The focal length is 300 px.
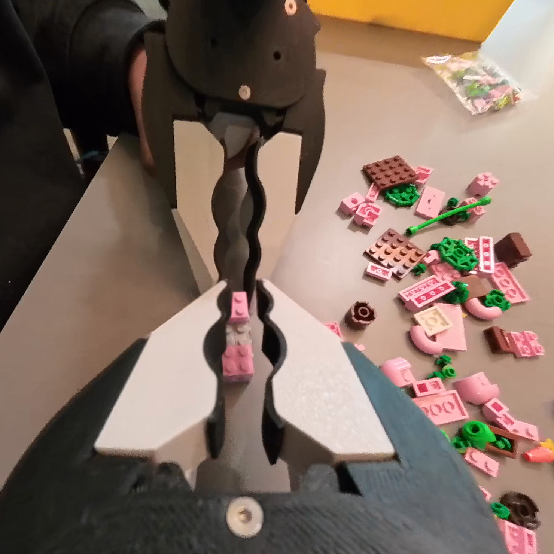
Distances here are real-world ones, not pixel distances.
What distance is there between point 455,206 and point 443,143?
8.3cm

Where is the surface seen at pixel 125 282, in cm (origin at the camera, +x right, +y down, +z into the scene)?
(-10.2, 0.4, 18.9)

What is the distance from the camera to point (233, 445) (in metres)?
0.149

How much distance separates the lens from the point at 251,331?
18.5 centimetres

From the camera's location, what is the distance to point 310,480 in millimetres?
55

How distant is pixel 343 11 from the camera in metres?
0.413

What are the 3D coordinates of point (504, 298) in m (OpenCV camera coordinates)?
(0.151, 0.018, 0.223)

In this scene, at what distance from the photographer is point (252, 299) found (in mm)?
186

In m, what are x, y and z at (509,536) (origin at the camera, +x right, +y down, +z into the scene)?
(0.107, 0.123, 0.141)

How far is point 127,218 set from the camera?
0.217 meters

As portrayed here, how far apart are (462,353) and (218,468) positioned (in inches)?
6.42

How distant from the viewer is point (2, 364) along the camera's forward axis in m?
0.150

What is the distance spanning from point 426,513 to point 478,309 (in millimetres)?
189

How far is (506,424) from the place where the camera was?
0.172m

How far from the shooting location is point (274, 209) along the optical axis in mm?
174

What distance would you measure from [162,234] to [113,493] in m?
0.187
